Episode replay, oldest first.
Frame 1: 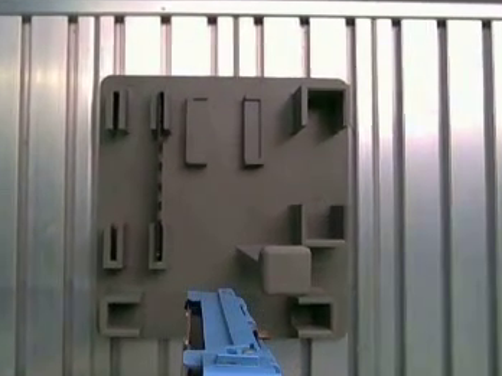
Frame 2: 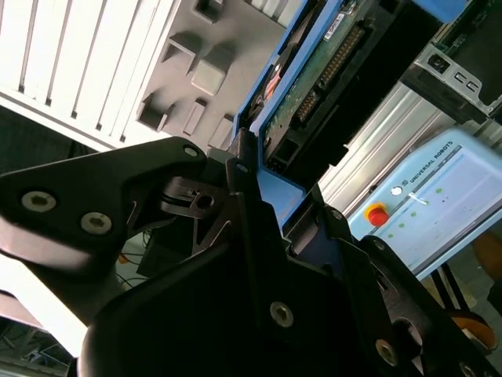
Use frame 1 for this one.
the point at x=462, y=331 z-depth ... 19.6in
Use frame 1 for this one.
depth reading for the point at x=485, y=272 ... 19.8in
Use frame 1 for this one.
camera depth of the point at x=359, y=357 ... 19.2in
